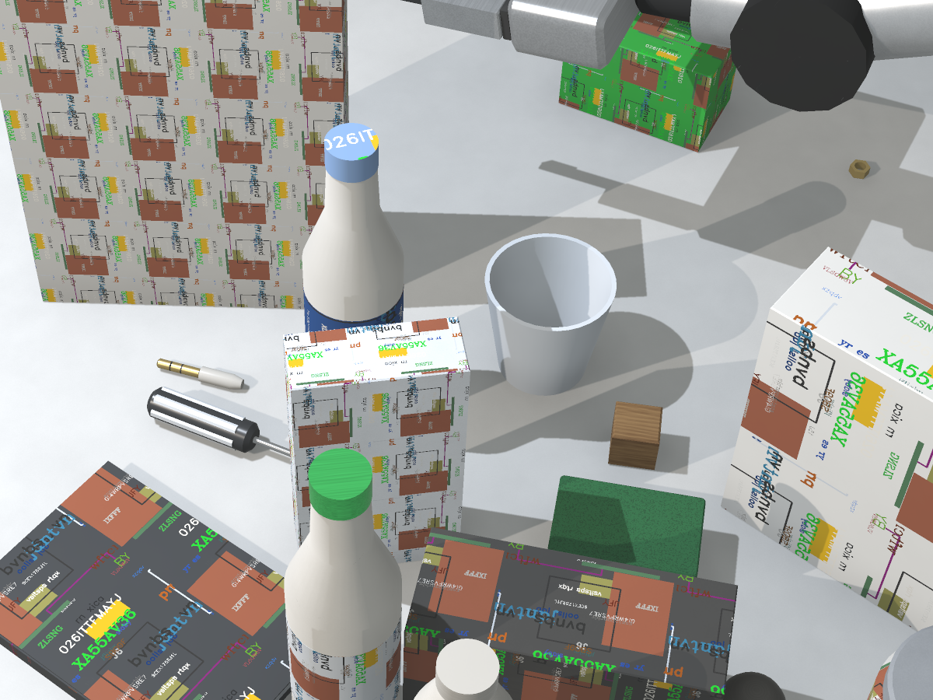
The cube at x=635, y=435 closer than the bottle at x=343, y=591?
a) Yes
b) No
b

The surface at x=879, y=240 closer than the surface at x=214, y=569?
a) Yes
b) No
b

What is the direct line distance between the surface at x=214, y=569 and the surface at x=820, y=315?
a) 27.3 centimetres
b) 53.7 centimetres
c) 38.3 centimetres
c

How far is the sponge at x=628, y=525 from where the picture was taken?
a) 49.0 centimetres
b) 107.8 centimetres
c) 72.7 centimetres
b

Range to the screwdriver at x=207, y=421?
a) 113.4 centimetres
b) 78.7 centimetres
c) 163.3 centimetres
a

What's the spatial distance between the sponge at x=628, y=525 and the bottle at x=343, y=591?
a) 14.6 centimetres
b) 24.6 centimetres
b

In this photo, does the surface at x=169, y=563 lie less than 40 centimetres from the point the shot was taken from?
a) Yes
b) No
b

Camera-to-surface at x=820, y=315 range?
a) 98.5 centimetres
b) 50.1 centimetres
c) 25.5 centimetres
a

